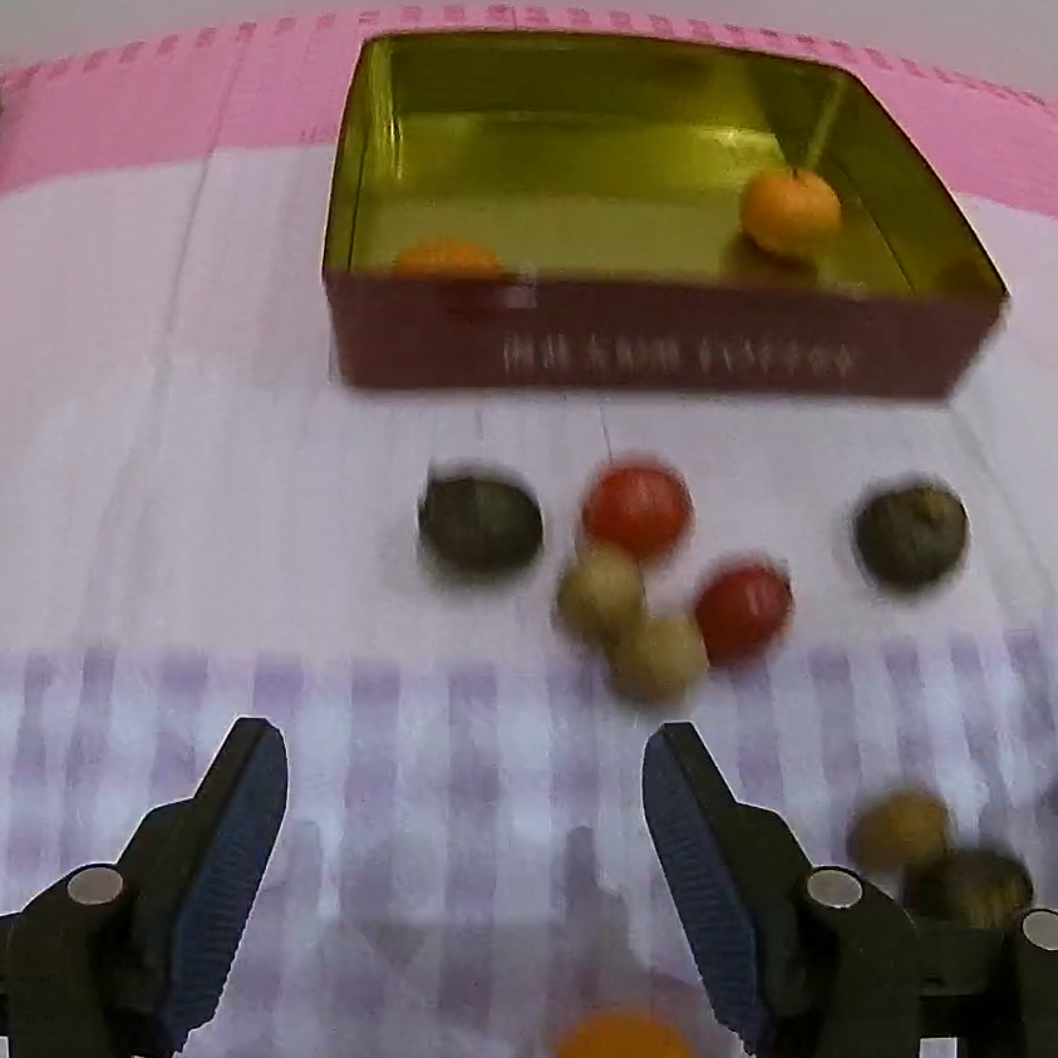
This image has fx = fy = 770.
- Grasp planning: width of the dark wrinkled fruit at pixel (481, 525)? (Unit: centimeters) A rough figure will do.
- My estimate is 3 cm.
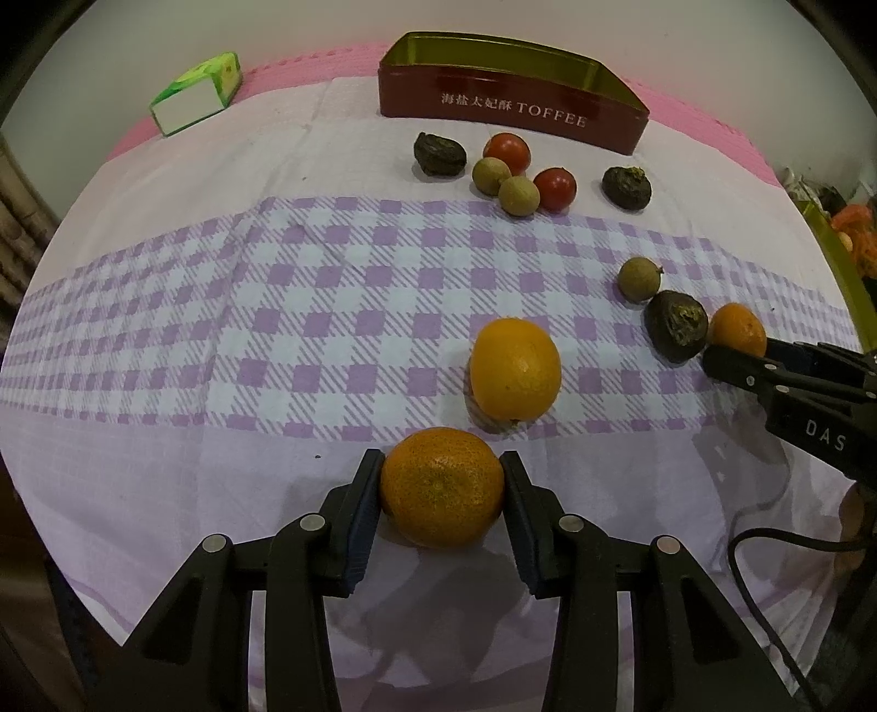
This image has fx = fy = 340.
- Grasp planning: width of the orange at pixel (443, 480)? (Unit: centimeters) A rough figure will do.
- My estimate is 4 cm.
